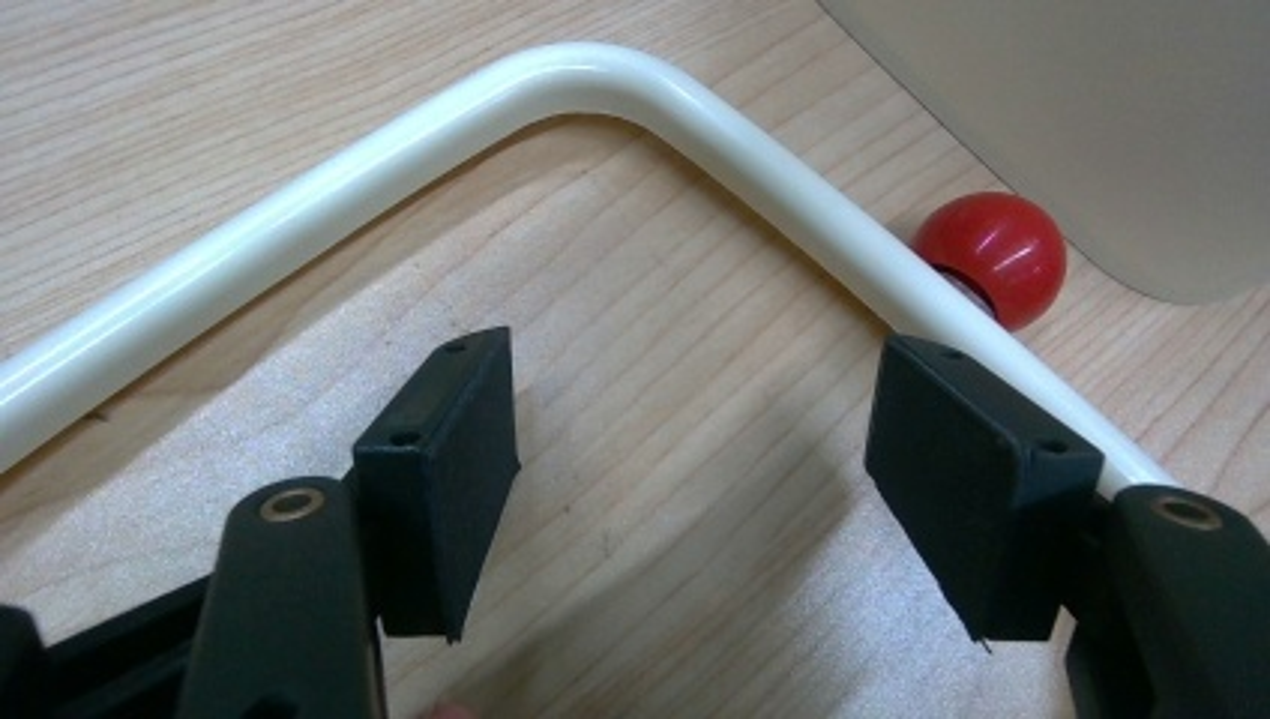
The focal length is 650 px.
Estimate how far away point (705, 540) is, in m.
0.105
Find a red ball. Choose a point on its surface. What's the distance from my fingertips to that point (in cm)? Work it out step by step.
Where the fingertips would meet: at (690, 403), depth: about 11.4 cm
Red ball: at (989, 238), depth: about 10.7 cm
Ahead = object depth - fingertip depth = 10.7 - 11.4 = -0.7 cm
Right of the fingertips: about 4.9 cm
Down from the fingertips: about -2.8 cm
Distance = sqrt(ahead^2 + right^2 + down^2) = sqrt((-0.7)^2 + 4.9^2 + (-2.8)^2) = 5.7 cm
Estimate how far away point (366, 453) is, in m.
0.062
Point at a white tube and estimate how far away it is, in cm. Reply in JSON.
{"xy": [579, 79], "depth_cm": 11.4}
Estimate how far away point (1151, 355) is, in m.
0.126
